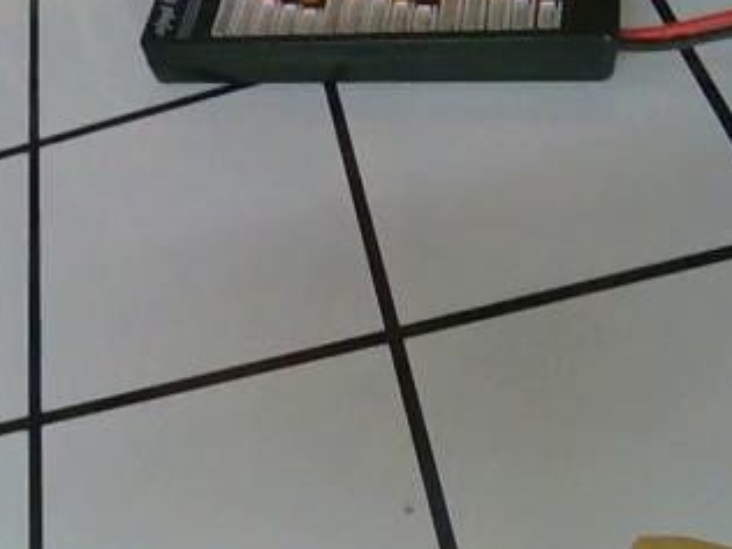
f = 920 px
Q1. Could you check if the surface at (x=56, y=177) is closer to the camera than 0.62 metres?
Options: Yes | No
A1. Yes

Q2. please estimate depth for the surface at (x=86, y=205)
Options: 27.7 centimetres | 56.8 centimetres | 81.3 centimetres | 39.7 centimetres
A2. 27.7 centimetres

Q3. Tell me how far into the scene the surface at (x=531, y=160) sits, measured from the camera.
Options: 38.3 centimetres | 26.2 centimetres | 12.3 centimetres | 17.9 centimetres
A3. 26.2 centimetres

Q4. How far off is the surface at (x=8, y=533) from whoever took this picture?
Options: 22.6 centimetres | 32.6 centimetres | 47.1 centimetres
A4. 22.6 centimetres

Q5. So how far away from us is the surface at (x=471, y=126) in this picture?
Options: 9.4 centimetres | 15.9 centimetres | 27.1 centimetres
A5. 27.1 centimetres

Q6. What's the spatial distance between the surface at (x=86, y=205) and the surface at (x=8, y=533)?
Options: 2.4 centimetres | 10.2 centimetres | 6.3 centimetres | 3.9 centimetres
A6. 10.2 centimetres

